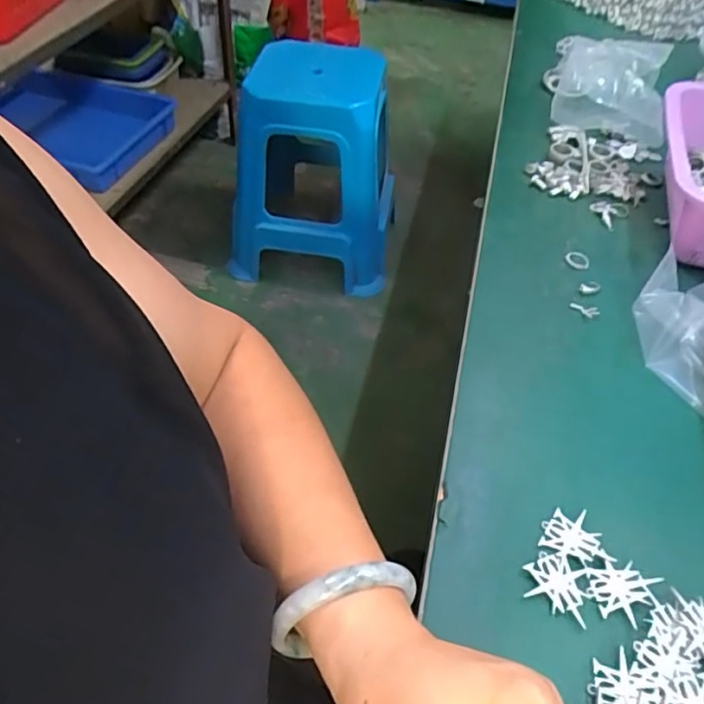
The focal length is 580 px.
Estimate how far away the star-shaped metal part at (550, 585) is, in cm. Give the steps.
Edges: (524, 565), (585, 629)
Actual size ≈ 4.9 cm
Size in the image = √((585 − 524)² + (629 − 565)²) = 88 px
Distance = focal length × actual size ÷ size in the image = 580 × 4.9 ÷ 88 = 32.3 cm
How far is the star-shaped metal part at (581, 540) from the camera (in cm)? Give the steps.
Edges: (542, 532), (616, 559)
Actual size ≈ 4.6 cm
Size in the image = √((616 − 542)² + (559 − 532)²) = 79 px
Distance = focal length × actual size ÷ size in the image = 580 × 4.6 ÷ 79 = 33.8 cm
